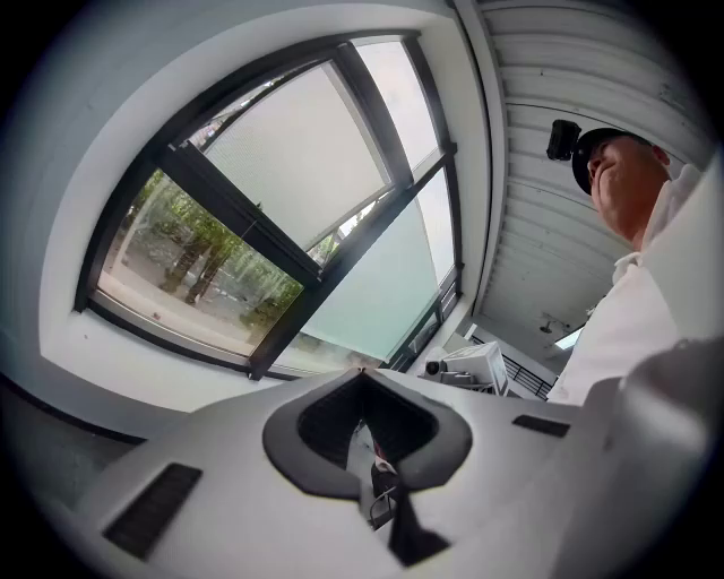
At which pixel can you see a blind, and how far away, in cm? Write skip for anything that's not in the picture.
<300, 160>, 73.3 centimetres

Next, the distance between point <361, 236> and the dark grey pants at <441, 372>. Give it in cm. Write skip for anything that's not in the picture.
skip

